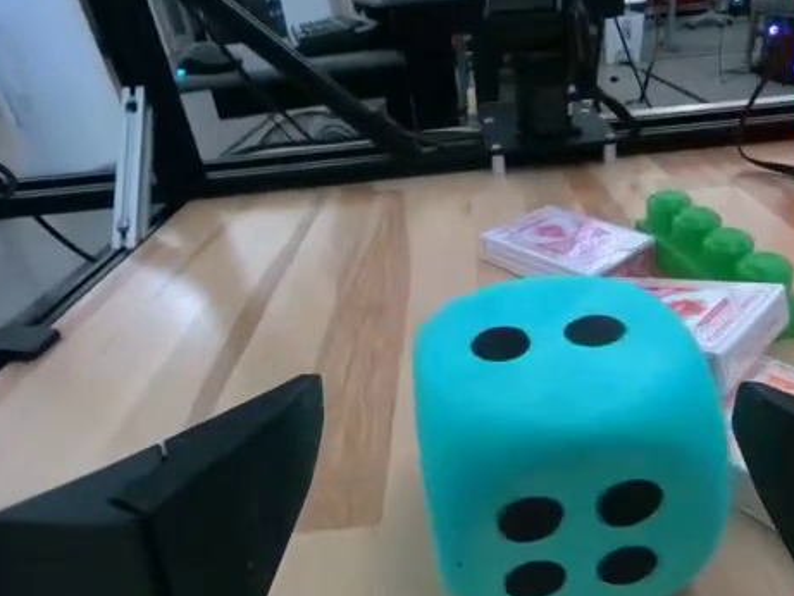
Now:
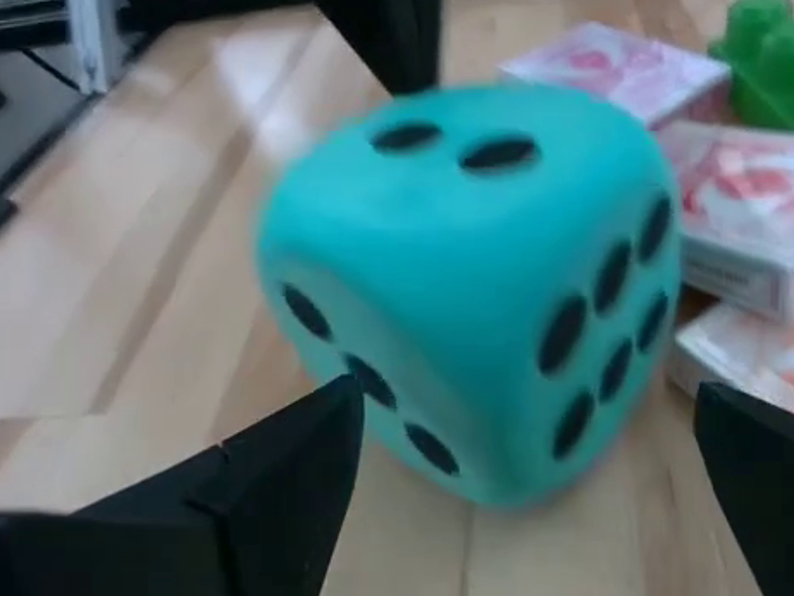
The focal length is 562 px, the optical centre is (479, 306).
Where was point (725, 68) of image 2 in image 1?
[650, 237]
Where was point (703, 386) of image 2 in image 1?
on the gripper
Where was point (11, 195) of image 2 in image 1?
[52, 324]
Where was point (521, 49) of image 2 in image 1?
[492, 223]
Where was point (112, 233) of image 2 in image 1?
[156, 356]
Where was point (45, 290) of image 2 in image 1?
[97, 401]
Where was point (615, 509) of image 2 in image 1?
hidden
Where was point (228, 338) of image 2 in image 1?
hidden
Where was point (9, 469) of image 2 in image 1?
hidden
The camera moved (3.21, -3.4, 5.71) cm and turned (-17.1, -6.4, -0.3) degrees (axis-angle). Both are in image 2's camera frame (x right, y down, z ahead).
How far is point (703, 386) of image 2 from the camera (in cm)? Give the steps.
Same point in image 1: it moves with the camera, so can't triangulate
Depth ~ 10.6 cm
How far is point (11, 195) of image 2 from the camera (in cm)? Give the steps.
Same point in image 1: (52, 324)
Lens distortion: small
Without the rotation = (52, 324) rotated by (17.1, 6.4, 0.3) degrees = (132, 156)
Disparity in x = 132 - 11 = 121 px
Pixels from centre = 132 - 479 = -347 px
Depth = (focal length * move right - pixels from centre * move ahead) / disparity = (562 * 3.21 - (-347) * 5.71) / 121 = (1804.02 - (-1981.37)) / 121 = 3785.39 / 121 = 31.3 cm
